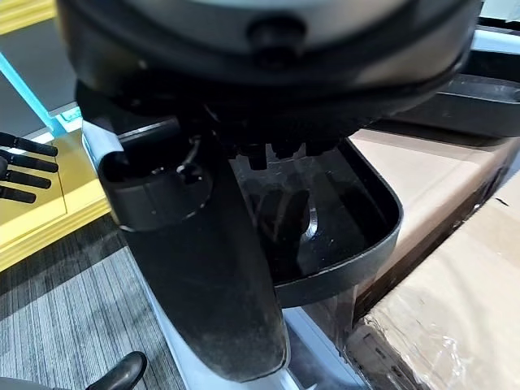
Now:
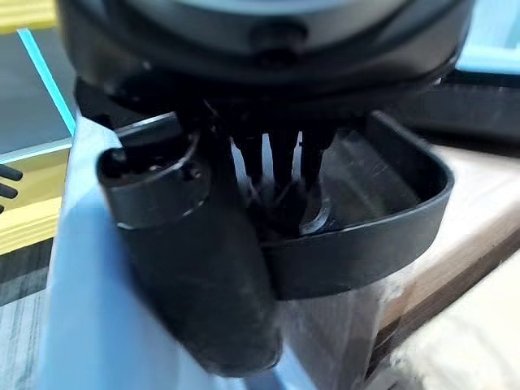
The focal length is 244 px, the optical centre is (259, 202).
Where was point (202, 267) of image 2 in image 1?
on the gripper
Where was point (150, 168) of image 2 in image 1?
on the gripper
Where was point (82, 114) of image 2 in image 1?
on the gripper
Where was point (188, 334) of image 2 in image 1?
on the gripper
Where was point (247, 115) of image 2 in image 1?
on the gripper
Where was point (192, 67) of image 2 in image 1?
on the gripper
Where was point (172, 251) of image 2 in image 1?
on the gripper
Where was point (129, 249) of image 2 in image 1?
on the gripper
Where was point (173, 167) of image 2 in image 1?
on the gripper
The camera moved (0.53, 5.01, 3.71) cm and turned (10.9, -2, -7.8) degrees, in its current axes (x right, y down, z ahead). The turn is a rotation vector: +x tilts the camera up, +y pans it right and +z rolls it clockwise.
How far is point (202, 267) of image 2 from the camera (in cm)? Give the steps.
Same point in image 1: it moves with the camera, so can't triangulate
Depth ≈ 6.3 cm
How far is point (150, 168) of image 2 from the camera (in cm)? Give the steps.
Same point in image 1: it moves with the camera, so can't triangulate
Depth ≈ 5.7 cm
